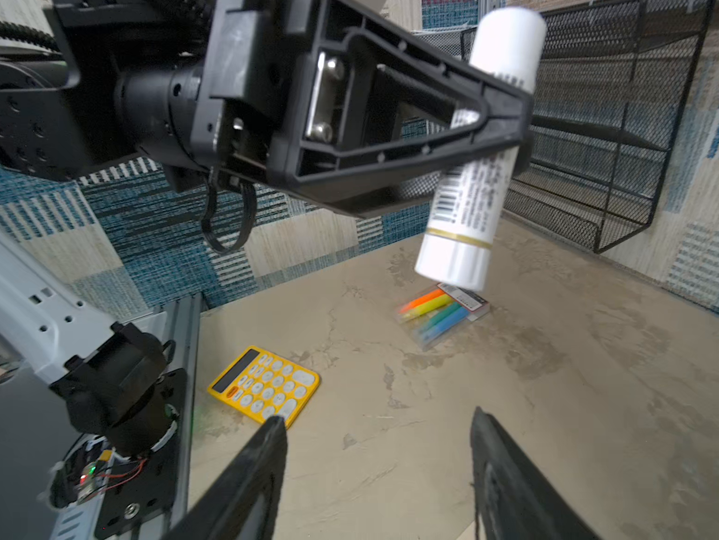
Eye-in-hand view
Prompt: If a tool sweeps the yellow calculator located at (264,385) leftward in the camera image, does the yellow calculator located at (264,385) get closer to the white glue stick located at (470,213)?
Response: no

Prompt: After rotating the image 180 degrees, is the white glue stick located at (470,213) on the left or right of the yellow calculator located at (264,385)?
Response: left

